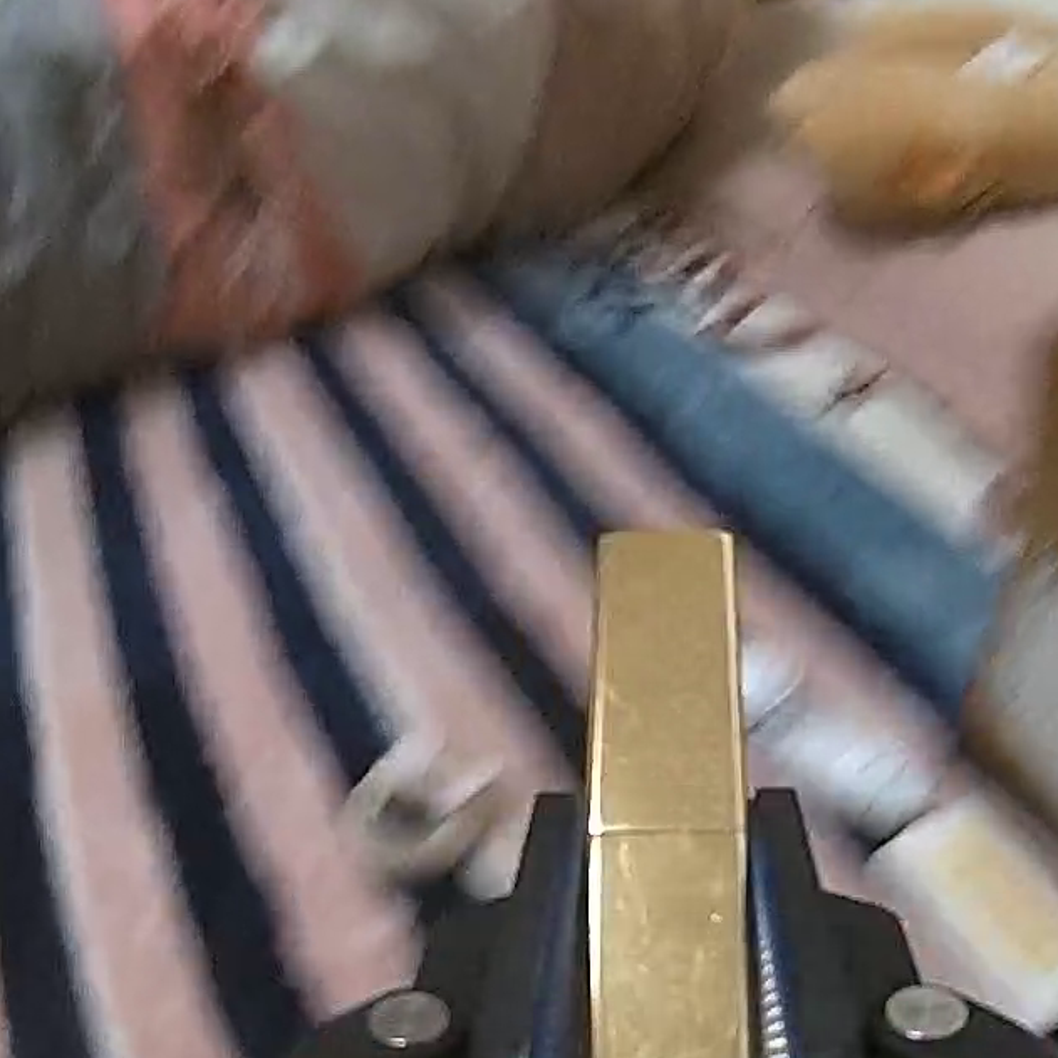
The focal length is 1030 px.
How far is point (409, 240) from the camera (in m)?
0.606
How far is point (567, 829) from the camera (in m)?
0.113
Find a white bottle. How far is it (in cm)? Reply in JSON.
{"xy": [837, 736], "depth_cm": 34.9}
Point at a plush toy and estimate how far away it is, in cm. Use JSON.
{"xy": [988, 108], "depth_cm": 55.0}
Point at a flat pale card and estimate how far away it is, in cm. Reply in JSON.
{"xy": [1005, 904], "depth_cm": 31.0}
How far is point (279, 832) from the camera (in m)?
0.323
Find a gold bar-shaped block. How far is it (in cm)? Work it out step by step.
Position in the image: (669, 745)
Endpoints: (585, 886), (749, 882)
Span in pixels = sqrt((749 - 585)**2 + (886 - 882)**2) = 164 px
Real span ~ 1.8 cm
Depth = focal length * real span / span in pixels = 1030 * 1.8 / 164 = 11.3 cm
